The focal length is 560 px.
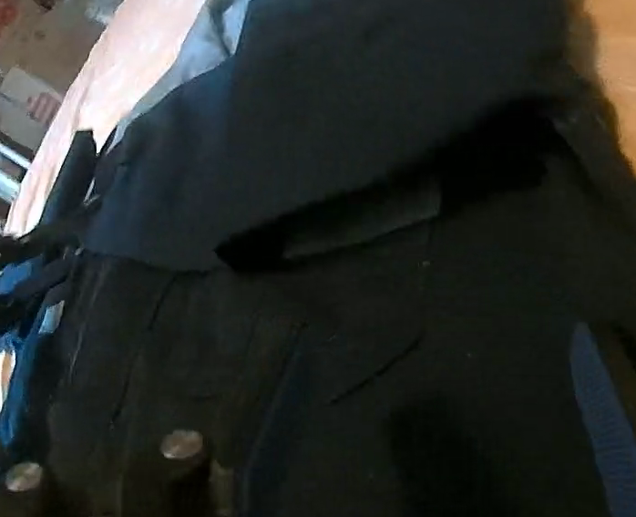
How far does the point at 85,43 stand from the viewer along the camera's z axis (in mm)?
1884

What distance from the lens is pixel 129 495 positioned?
7.4cm

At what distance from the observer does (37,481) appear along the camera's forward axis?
0.075 m

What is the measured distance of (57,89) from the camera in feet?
5.669

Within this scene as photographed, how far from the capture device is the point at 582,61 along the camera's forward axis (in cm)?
17.8

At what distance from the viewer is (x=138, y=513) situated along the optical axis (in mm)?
70

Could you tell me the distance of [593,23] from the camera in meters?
0.181

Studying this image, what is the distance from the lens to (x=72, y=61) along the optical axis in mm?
1812
